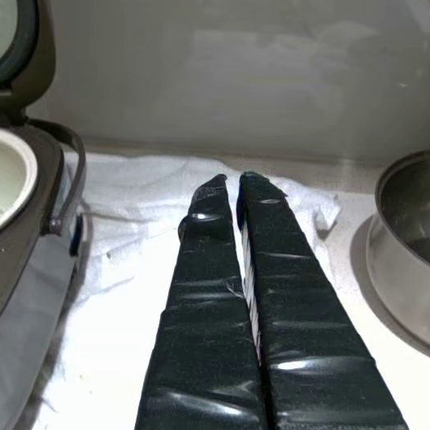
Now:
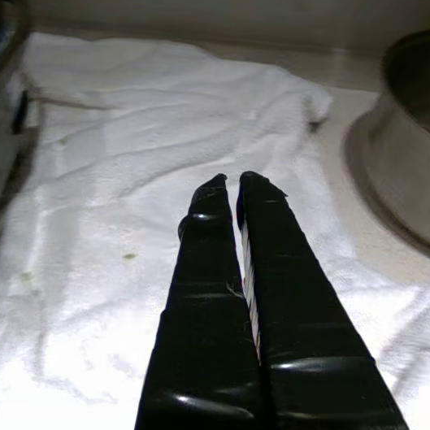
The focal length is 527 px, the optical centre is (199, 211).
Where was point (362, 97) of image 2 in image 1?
[368, 201]
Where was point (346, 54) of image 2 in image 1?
[353, 164]
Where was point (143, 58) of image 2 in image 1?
[175, 173]
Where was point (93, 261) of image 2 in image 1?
[136, 363]
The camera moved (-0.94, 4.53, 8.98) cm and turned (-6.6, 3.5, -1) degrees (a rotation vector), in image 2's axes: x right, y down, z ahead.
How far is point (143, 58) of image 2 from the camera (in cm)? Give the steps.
Match in image 1: (175, 173)
Lens distortion: small
Without the rotation = (175, 173) rotated by (6.6, -3.5, 1) degrees = (143, 110)
Shift in y = 110 − 58 = 52 px
Pixels from centre = 110 − 211 = -101 px
Depth = (focal length × move down − pixels from centre × move ahead) / shift = (527 × 4.53 − (-101) × 8.98) / 52 = (2387.31 − (-906.98)) / 52 = 3294.29 / 52 = 63.4 cm
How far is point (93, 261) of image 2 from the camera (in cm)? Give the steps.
Match in image 1: (136, 363)
Lens distortion: small
Without the rotation = (136, 363) rotated by (6.6, -3.5, 1) degrees = (103, 299)
Shift in y = 299 − 261 = 38 px
Pixels from centre = 299 − 211 = 88 px
Depth = (focal length × move down − pixels from centre × move ahead) / shift = (527 × 4.53 − 88 × 8.98) / 38 = (2387.31 − 790.24) / 38 = 1597.07 / 38 = 42.0 cm
